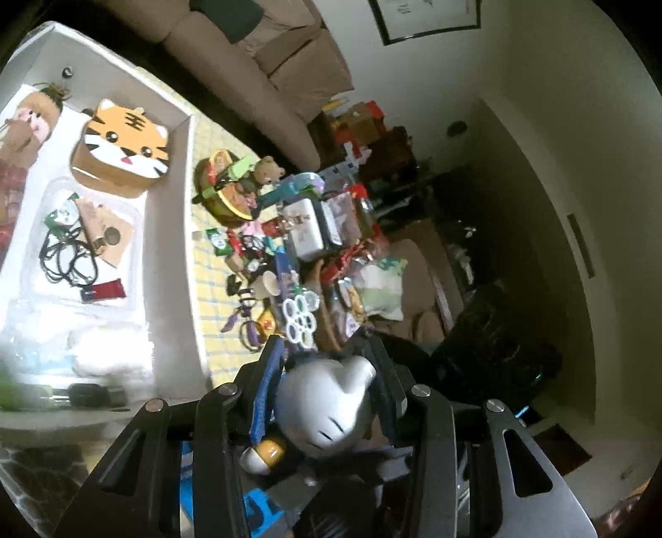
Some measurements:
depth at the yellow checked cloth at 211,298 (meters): 0.379
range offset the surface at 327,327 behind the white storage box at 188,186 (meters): 0.343
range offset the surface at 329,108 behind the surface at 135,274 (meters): 1.580
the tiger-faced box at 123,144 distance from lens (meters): 0.208
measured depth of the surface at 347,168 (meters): 2.135
